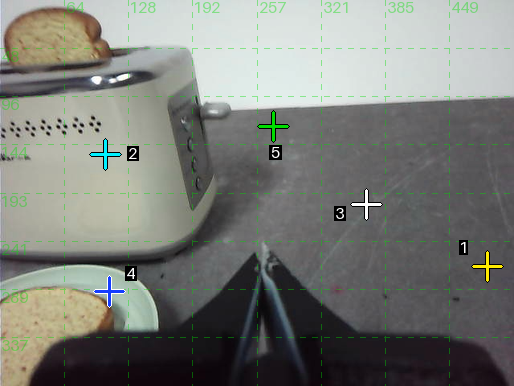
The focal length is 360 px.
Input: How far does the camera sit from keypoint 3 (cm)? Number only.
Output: 40.8
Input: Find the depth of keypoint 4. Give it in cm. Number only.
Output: 30.7
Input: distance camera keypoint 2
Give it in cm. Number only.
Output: 28.6
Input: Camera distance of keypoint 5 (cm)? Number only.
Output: 66.4
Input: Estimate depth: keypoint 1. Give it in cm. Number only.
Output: 30.9
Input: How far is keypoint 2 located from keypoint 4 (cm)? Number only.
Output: 11.6
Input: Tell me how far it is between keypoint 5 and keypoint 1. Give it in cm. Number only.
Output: 43.5
